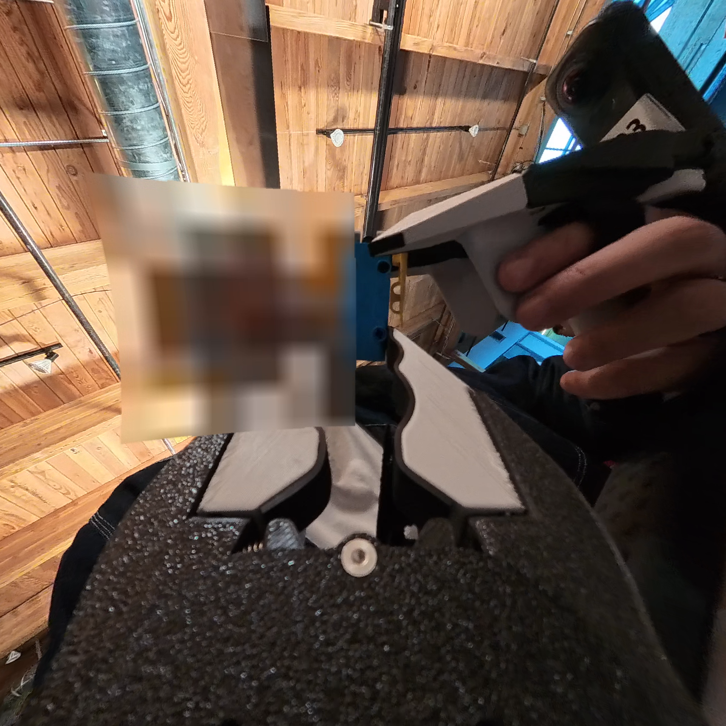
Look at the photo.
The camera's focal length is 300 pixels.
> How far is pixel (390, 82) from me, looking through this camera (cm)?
Somewhere near 240.5 cm.
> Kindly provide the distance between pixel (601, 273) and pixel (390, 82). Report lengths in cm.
roughly 316.0 cm
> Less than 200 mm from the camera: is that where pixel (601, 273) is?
Yes
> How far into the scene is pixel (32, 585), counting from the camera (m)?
I'd estimate 2.847 m.
